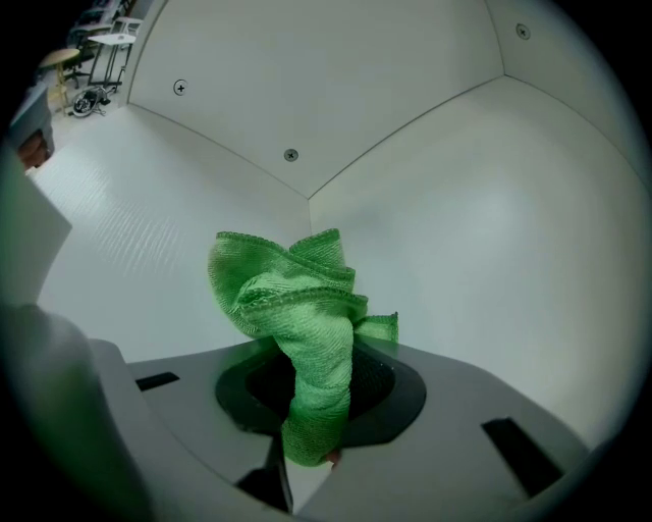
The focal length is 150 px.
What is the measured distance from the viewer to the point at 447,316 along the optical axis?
7.2cm

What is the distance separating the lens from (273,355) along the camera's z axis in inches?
2.56

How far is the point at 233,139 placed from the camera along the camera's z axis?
0.378ft

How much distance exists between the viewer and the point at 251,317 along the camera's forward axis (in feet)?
0.198

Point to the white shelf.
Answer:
(153, 255)

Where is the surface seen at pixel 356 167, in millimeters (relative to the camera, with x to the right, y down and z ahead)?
(33, -101, 157)

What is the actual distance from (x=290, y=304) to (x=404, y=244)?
0.087 meters

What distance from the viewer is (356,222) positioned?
0.455ft

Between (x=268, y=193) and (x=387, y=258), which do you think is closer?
(x=387, y=258)

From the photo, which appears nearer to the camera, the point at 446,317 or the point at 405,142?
the point at 446,317

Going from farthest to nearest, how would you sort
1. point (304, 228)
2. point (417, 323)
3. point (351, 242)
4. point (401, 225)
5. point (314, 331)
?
1. point (304, 228)
2. point (351, 242)
3. point (401, 225)
4. point (417, 323)
5. point (314, 331)

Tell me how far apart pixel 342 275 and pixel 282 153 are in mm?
140

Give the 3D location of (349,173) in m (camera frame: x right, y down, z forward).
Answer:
(0.027, -0.095, 0.161)

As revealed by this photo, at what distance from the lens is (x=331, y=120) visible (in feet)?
0.384

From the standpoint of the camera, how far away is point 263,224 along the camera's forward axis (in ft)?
0.433

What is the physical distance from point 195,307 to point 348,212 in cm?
14.6

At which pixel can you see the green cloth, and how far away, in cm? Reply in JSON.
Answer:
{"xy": [295, 311], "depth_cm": 6.2}

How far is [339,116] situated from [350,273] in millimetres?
144

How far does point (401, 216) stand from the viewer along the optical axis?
11.0 cm
